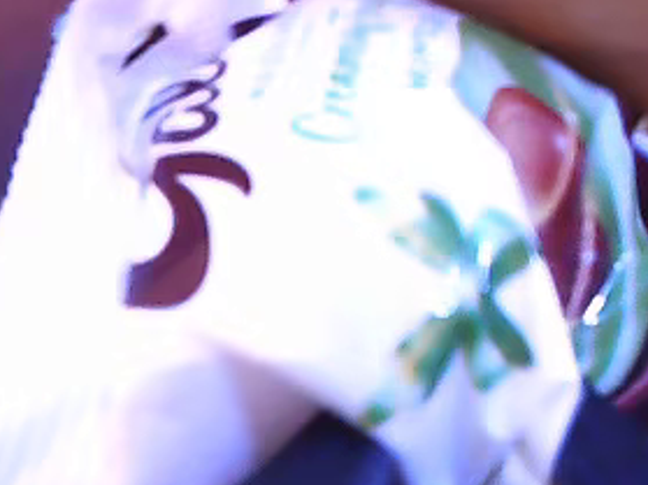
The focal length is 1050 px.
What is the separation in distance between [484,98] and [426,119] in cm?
1.7

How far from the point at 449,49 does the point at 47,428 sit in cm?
6.6

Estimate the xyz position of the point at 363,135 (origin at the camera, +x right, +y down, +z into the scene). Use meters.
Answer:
(0.004, -0.011, 0.110)

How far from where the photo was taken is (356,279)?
0.098 m

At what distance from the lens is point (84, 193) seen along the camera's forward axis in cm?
10.9

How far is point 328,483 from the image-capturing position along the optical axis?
96mm

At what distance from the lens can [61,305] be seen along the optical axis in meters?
0.102

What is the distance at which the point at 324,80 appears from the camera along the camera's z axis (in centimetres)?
12.0

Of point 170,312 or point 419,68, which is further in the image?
point 419,68

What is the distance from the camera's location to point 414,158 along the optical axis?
10.8 centimetres

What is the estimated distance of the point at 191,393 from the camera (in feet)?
0.311

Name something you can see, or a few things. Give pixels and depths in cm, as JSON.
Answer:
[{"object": "galaxy bag", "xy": [370, 291], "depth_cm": 9.7}]

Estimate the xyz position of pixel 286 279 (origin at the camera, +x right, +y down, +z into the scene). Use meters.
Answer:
(-0.003, 0.003, 0.098)

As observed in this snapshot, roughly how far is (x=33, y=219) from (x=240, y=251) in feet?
0.073

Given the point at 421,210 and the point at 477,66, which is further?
the point at 477,66

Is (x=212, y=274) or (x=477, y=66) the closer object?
(x=212, y=274)

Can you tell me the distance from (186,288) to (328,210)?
0.050 ft

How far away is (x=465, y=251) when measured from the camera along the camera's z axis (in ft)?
0.328
